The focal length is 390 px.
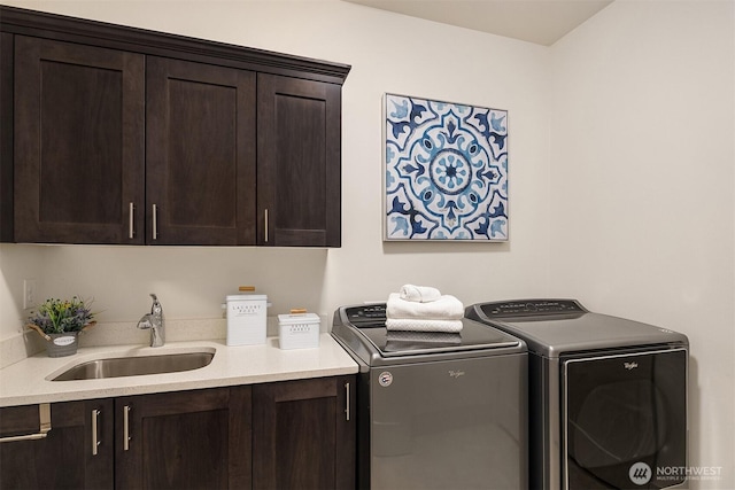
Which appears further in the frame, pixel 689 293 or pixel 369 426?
pixel 689 293

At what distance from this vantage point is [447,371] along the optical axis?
1.50 metres

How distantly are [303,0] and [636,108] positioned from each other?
1.81 m

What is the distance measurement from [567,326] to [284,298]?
1396 millimetres

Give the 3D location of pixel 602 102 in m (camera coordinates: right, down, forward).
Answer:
(1.32, -0.80, 2.17)

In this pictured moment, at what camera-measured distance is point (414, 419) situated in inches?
57.4

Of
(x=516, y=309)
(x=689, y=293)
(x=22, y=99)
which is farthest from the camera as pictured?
(x=516, y=309)

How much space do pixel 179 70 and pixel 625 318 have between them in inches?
95.5

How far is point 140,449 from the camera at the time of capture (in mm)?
1284

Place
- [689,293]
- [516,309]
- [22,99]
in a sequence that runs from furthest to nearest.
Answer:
[516,309] → [689,293] → [22,99]

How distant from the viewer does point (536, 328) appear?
179 centimetres

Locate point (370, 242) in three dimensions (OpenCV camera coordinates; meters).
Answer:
(0.02, -0.01, 2.17)

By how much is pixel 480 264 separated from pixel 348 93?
127 cm

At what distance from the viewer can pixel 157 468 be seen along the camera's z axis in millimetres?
1300

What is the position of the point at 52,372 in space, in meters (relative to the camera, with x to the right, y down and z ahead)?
(-1.13, 0.46, 1.39)

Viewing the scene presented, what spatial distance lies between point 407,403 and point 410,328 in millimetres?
365

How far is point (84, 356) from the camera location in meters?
1.59

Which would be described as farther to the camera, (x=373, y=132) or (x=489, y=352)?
(x=373, y=132)

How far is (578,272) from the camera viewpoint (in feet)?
7.63

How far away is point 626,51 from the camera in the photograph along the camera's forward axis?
2.02 metres

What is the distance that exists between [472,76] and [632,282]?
1.48m

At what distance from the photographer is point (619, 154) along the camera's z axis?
81.4 inches
